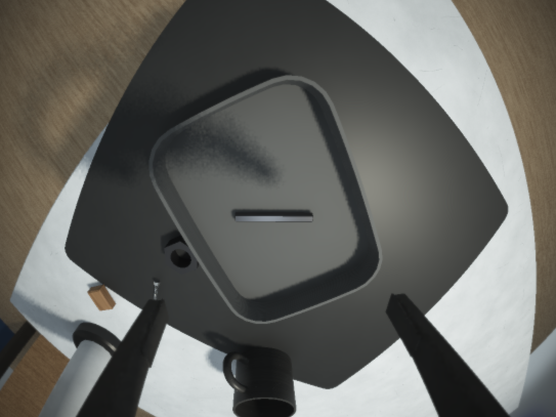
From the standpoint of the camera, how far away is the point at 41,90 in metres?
0.91

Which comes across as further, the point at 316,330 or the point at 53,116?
the point at 53,116

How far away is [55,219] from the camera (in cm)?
23.2

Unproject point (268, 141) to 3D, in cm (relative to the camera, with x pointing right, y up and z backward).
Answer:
(-0.8, 5.6, -21.7)

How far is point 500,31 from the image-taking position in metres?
0.91

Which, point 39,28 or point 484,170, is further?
point 39,28

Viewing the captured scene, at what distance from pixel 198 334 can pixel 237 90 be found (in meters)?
0.28

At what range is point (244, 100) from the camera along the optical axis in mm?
204

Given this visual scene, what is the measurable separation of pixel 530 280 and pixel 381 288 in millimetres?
348

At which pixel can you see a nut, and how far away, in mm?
[176,259], 245 mm

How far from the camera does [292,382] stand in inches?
10.81

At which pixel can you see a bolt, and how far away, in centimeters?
(156, 288), 26.0 centimeters

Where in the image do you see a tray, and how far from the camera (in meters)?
(269,174), 0.227 meters

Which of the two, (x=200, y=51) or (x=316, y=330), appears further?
(x=316, y=330)

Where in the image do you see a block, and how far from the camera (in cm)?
(101, 297), 25.4 cm

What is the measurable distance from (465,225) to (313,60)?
0.25m

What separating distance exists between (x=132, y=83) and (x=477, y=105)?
0.34 m

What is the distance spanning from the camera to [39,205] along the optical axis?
44.13 inches

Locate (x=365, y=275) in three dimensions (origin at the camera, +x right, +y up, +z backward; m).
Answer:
(0.085, -0.065, -0.244)

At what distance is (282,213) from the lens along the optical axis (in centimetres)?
23.4

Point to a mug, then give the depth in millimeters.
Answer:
(261, 381), 254 millimeters

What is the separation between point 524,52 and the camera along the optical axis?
3.082 feet
